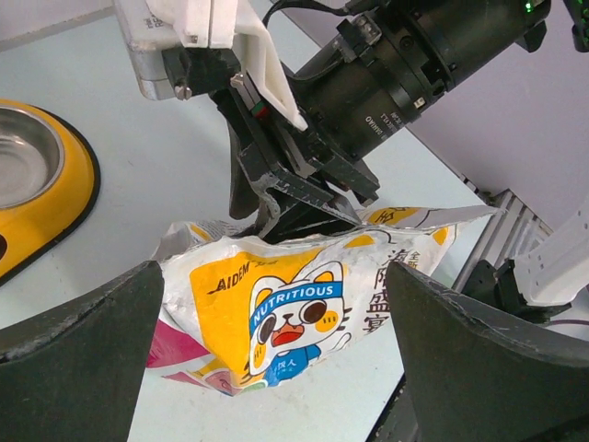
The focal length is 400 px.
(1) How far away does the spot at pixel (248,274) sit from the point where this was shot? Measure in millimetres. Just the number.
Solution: 273
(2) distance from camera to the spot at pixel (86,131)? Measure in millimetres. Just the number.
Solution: 519
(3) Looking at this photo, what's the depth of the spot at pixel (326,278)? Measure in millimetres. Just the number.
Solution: 334
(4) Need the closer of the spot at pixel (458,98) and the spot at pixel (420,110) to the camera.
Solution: spot at pixel (420,110)
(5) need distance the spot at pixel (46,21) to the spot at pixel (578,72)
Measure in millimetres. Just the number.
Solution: 825
